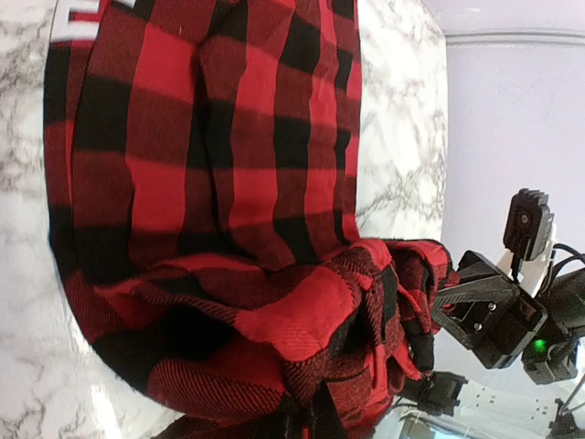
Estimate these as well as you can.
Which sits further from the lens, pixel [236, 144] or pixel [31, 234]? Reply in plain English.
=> Between pixel [31, 234] and pixel [236, 144], the greater distance from the camera belongs to pixel [236, 144].
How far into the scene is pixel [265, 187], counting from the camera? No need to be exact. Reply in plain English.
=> Relative to the camera, pixel [265, 187] sits at a depth of 21 cm.
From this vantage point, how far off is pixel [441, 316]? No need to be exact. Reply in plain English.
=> Pixel [441, 316] lies at roughly 21 cm from the camera.
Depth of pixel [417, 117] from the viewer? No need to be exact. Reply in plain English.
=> In camera coordinates, pixel [417, 117] has a depth of 44 cm.
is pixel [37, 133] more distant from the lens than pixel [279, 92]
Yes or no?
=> no
